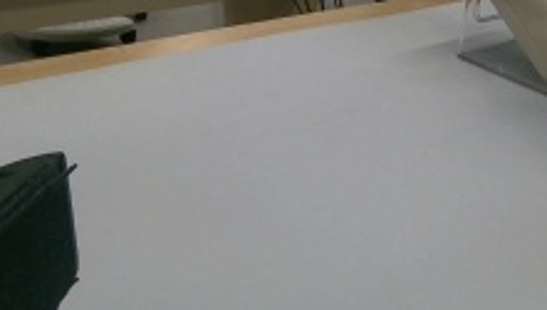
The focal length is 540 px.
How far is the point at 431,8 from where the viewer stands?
1.989 ft

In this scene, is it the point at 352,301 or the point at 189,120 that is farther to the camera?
the point at 189,120

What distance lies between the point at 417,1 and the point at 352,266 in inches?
18.98

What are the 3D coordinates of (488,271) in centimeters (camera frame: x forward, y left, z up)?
(24.3, -9.7, -5.2)

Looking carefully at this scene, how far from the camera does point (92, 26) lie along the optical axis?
79.30 inches

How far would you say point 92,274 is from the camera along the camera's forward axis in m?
0.235

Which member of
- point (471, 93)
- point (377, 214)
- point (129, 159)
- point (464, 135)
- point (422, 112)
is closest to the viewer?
point (377, 214)

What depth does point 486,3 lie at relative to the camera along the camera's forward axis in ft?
1.503

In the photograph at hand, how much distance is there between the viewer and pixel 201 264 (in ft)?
0.796

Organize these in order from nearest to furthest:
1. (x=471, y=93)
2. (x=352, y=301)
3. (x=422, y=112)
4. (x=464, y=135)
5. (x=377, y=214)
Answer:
(x=352, y=301), (x=377, y=214), (x=464, y=135), (x=422, y=112), (x=471, y=93)

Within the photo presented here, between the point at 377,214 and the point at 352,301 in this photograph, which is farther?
the point at 377,214

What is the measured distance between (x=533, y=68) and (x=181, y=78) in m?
0.284

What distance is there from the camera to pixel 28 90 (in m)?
0.389

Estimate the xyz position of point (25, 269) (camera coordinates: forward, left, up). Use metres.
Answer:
(0.079, 0.037, -0.017)

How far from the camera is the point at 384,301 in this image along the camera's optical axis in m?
0.227

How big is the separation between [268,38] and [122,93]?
166 millimetres

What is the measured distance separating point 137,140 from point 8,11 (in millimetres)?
1210

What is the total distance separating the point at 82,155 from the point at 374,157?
17.5 centimetres

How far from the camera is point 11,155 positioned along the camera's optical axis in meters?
0.314

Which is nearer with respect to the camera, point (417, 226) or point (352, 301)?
point (352, 301)

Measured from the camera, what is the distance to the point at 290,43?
49.0 cm

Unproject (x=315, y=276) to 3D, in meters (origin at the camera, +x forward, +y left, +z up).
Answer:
(0.238, -0.018, -0.053)

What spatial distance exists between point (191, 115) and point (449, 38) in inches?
11.28
